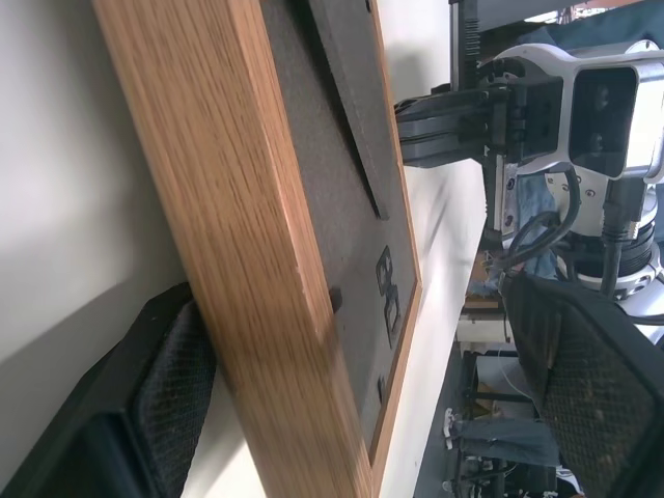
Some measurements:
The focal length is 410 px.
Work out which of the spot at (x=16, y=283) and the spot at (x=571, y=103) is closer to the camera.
spot at (x=16, y=283)
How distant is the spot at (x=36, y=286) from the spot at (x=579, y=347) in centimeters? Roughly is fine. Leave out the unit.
9
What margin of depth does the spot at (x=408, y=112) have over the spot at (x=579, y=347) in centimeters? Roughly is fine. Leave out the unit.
12
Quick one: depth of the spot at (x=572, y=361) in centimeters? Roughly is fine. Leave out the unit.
7
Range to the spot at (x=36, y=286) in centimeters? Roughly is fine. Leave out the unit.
7
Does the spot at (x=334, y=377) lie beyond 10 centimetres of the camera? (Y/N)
N
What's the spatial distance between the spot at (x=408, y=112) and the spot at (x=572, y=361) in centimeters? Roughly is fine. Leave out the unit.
15
